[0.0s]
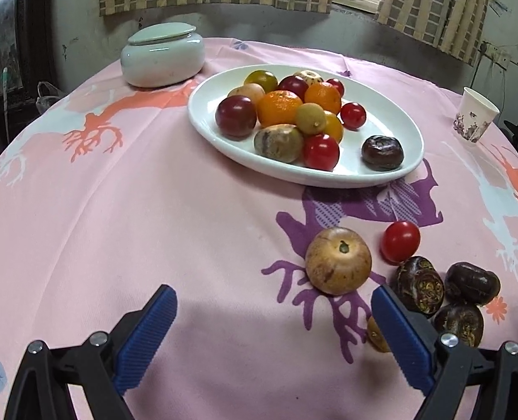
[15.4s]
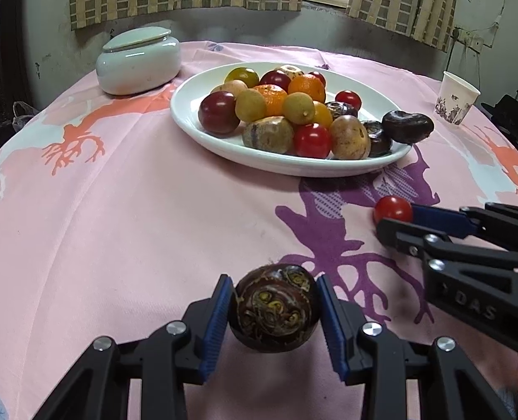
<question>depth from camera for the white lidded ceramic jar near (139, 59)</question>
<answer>27.4 cm</answer>
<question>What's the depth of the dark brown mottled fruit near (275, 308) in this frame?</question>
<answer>9.8 cm</answer>
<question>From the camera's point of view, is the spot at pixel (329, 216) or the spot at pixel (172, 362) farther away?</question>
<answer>The spot at pixel (329, 216)</answer>
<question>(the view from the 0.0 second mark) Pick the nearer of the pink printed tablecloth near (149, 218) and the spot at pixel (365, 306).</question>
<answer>The spot at pixel (365, 306)</answer>
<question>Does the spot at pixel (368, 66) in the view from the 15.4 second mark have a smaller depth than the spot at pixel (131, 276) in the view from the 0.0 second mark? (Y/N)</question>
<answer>N</answer>
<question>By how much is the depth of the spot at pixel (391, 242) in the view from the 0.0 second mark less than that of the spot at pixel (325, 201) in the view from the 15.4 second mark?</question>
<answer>2.9 cm</answer>
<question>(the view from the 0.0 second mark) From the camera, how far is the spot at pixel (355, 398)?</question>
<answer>10.5 cm</answer>
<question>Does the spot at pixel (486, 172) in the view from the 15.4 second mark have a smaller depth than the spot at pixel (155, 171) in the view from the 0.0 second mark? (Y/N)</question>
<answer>N</answer>
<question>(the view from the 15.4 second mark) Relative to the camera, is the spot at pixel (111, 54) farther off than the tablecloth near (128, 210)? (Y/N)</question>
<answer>Y</answer>
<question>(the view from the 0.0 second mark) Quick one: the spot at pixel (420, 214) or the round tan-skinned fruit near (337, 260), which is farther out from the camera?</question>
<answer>The spot at pixel (420, 214)</answer>
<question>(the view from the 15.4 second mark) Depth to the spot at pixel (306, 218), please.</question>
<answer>17.3 cm</answer>
